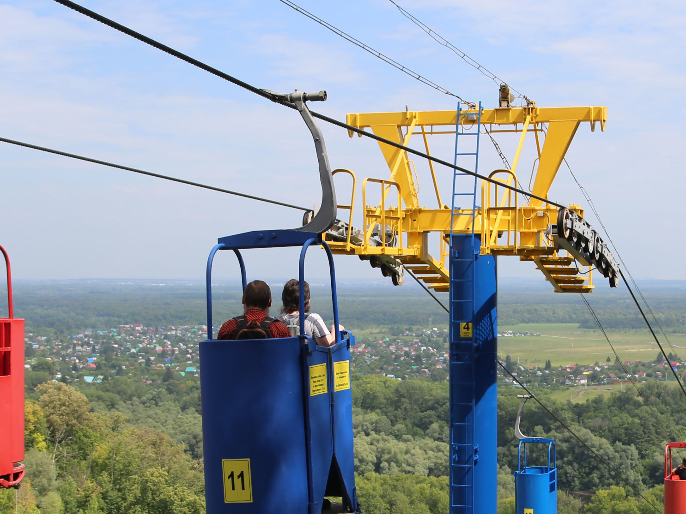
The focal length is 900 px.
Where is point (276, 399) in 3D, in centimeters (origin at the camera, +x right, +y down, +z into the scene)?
(-41, 90, 563)

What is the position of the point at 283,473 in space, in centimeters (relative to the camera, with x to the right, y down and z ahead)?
(-37, 137, 566)

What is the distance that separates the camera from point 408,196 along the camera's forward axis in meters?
13.3

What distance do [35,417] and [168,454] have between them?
8.44 meters

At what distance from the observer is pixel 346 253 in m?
12.4

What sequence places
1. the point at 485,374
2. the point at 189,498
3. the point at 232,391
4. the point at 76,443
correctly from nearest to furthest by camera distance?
the point at 232,391
the point at 485,374
the point at 189,498
the point at 76,443

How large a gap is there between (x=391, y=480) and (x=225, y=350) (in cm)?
6149

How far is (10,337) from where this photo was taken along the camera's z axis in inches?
249

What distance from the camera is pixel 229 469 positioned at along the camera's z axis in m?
5.71

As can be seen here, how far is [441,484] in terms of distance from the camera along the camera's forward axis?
65.0 m

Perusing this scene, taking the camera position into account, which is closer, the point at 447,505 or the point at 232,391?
the point at 232,391

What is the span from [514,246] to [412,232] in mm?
1616

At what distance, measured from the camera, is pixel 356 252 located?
12.4m

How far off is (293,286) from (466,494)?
622 centimetres

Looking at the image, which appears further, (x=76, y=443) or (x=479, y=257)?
(x=76, y=443)

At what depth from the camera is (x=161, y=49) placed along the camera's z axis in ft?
17.5

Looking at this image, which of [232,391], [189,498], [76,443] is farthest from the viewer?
[76,443]

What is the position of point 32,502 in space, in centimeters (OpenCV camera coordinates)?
(-1514, 1210, 4484)

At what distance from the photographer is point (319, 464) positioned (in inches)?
229

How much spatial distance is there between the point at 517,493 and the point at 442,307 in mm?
3231

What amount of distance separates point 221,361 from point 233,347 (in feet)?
0.38

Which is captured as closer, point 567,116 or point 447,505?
point 567,116

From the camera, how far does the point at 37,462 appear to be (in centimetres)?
5040
